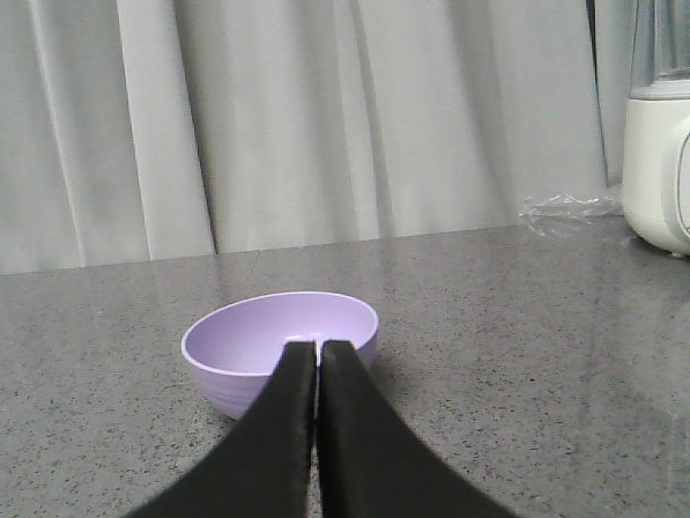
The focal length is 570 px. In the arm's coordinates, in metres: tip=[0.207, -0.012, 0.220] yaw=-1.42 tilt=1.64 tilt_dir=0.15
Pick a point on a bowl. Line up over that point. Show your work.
Bowl: at (254, 348)
Going straight down, the gripper lands: below the picture
Error right in the picture ~ -0.056 m
Error up in the picture ~ 0.288 m
Picture right, in the arm's axes = (cos(yaw), sin(yaw)) = (cos(-1.42), sin(-1.42)) = (0.150, -0.989)
Picture up, in the arm's axes = (-sin(yaw), cos(yaw)) = (0.989, 0.150)
Move = error right * picture right + error up * picture up = -0.056 * (0.150, -0.989) + 0.288 * (0.989, 0.150) = (0.276, 0.099) m
Goal = tip + move = (0.207, -0.012) + (0.276, 0.099) = (0.483, 0.087) m
Distance to move = sqrt(0.276**2 + 0.099**2) = 0.293 m
Lined up before moving (within 0.02 m)? 0.293 >= 0.02, so no
